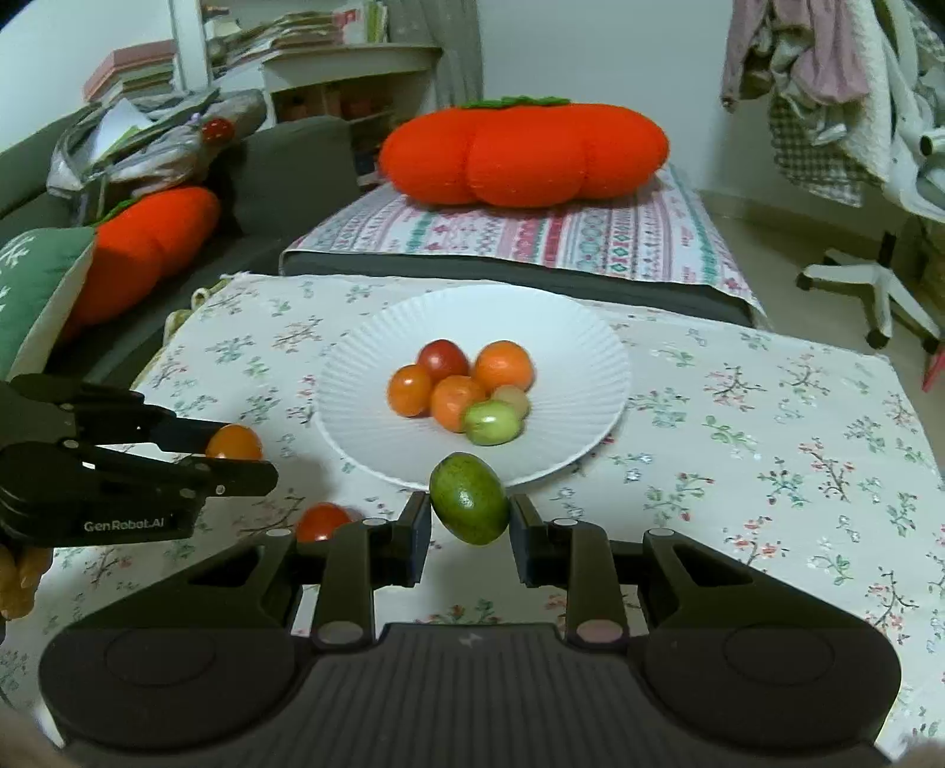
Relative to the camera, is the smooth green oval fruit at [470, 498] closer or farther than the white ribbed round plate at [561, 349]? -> closer
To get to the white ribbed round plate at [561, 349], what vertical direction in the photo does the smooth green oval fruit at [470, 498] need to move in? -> up
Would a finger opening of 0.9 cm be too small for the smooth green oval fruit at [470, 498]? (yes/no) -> yes
